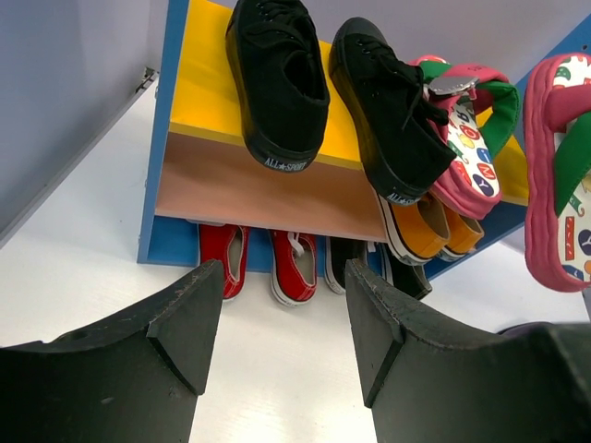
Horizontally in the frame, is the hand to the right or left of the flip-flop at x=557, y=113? left
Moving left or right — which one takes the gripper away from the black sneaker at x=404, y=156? left
